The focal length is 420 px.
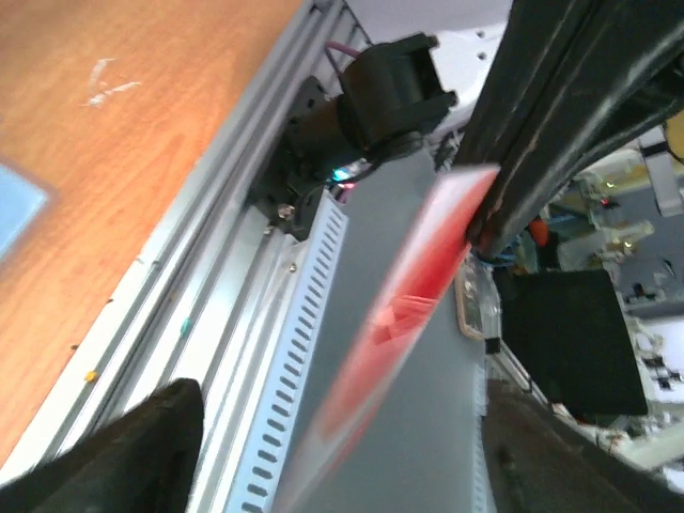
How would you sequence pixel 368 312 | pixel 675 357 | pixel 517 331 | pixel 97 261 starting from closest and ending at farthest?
1. pixel 97 261
2. pixel 368 312
3. pixel 517 331
4. pixel 675 357

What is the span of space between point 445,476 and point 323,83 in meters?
0.487

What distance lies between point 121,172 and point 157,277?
7.1 cm

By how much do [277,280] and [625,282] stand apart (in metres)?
3.527

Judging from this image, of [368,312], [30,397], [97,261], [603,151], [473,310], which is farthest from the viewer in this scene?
[473,310]

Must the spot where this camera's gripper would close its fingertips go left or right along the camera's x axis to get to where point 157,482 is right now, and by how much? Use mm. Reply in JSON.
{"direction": "left", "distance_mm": 35}

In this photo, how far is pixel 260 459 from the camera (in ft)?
0.959

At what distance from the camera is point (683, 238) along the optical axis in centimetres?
288.1

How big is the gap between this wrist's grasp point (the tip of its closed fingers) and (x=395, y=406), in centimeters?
37.8

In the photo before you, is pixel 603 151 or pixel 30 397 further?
pixel 30 397

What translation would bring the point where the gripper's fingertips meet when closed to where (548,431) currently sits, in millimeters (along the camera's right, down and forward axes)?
(33, -5, -29)

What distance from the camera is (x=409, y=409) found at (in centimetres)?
46.5

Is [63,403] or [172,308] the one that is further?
[172,308]

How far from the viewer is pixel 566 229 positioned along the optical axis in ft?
10.534

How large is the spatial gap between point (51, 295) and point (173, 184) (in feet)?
0.362

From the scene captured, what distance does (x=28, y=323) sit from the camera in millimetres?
207

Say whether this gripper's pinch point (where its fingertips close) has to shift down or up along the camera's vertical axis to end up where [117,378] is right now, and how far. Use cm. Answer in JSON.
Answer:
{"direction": "down", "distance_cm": 3.7}

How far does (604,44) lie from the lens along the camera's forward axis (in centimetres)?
6.4

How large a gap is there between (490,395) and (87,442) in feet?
0.247

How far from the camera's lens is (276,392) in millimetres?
318

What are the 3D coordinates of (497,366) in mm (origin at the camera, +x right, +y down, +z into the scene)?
(267, 189, 700)

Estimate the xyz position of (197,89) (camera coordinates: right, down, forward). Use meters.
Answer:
(-0.114, -0.132, 0.335)

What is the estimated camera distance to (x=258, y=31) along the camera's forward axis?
1.378 feet

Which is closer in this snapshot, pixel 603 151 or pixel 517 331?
pixel 603 151

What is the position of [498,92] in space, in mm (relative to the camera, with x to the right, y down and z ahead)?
(28, -28, 72)

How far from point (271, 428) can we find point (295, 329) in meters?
0.079

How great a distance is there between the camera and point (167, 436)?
7.7 centimetres
